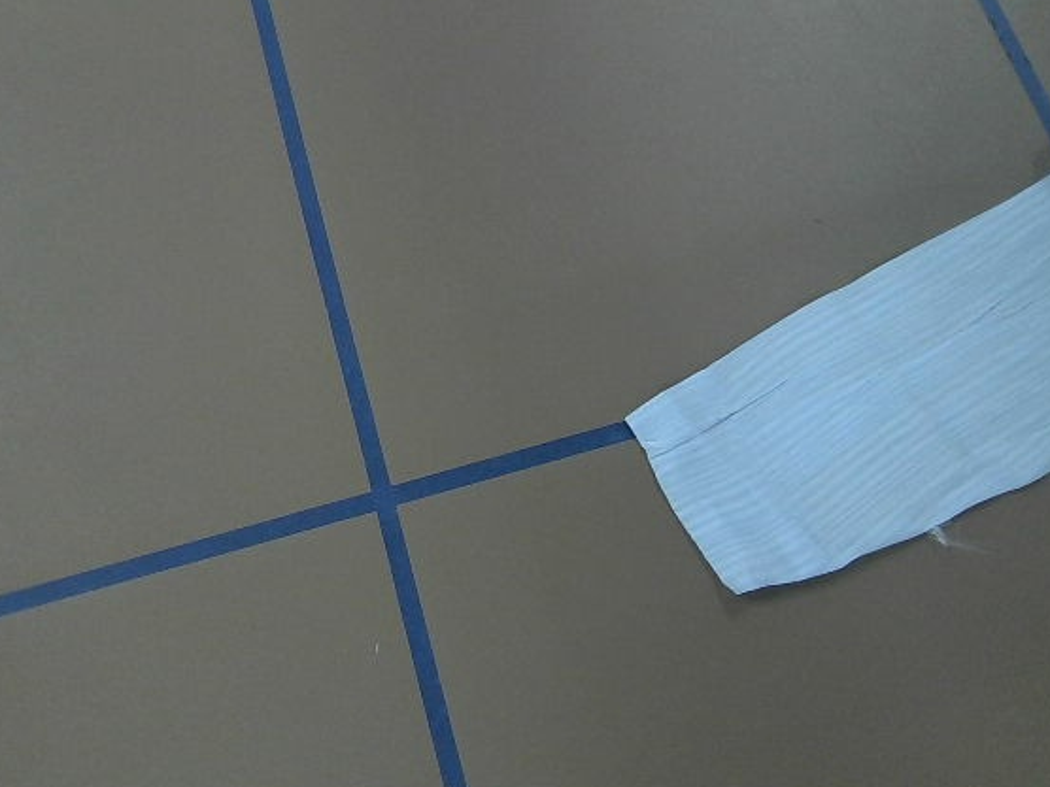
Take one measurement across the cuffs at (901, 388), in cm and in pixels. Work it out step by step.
True size ~ 12.4 cm
Edges: (846, 286), (968, 509)
Apparent size = sqrt((968 - 846)**2 + (509 - 286)**2) = 254 px
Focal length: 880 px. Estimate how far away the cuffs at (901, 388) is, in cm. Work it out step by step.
Depth = focal length * true size / apparent size = 880 * 12.4 / 254 = 43.0 cm
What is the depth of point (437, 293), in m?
0.464
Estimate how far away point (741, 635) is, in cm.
41.3
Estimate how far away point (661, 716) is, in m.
0.405
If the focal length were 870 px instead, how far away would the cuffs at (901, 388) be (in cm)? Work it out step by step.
Depth = focal length * true size / apparent size = 870 * 12.4 / 254 = 42.5 cm
